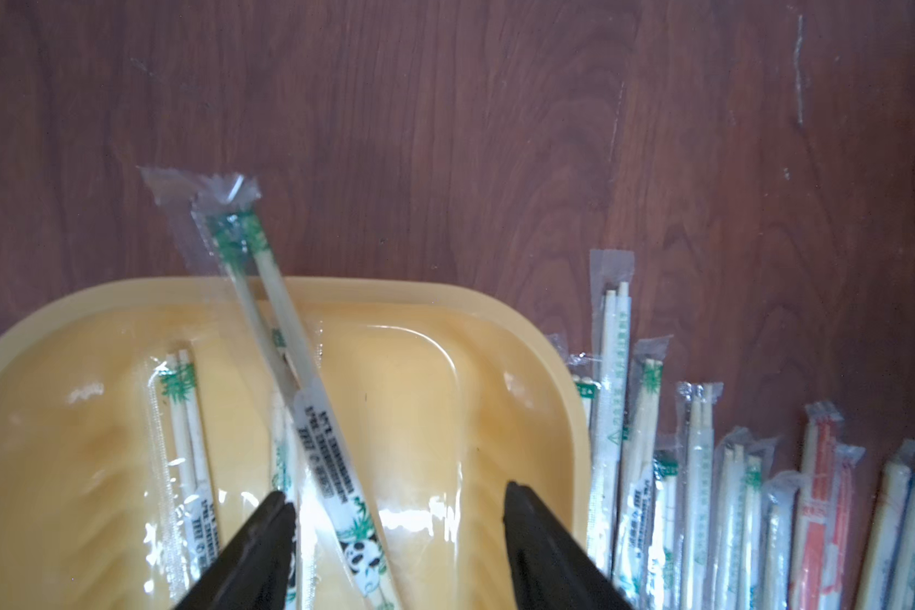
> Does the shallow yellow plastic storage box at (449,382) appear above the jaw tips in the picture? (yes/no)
yes
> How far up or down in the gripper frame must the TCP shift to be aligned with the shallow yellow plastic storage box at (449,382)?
24 mm down
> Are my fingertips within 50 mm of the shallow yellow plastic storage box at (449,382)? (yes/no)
no
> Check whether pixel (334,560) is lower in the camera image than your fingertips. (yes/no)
yes
